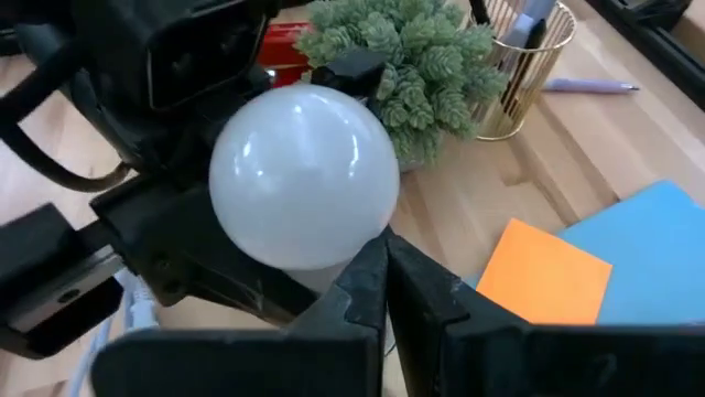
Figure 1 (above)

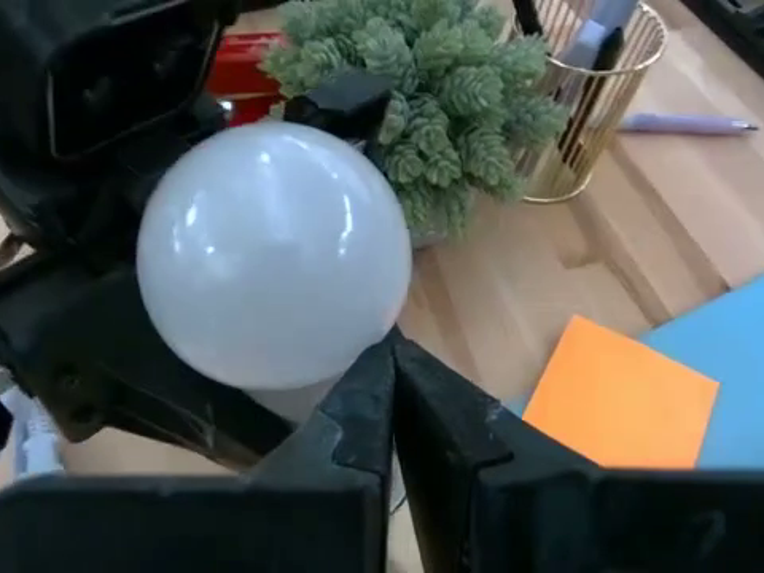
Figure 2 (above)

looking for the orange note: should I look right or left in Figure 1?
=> right
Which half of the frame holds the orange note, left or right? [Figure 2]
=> right
